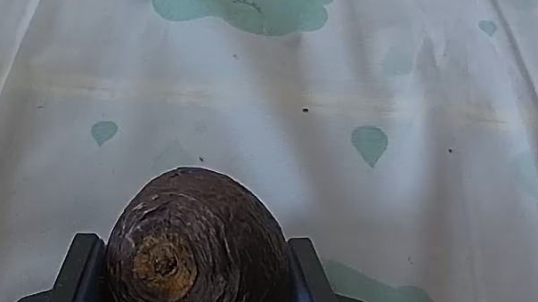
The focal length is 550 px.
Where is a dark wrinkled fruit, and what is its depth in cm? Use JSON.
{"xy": [198, 273], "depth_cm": 10.1}
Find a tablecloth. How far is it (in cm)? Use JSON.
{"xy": [363, 6], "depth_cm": 19.3}
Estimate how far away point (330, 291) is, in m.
0.093
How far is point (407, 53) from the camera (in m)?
0.178
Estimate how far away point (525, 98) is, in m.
0.167
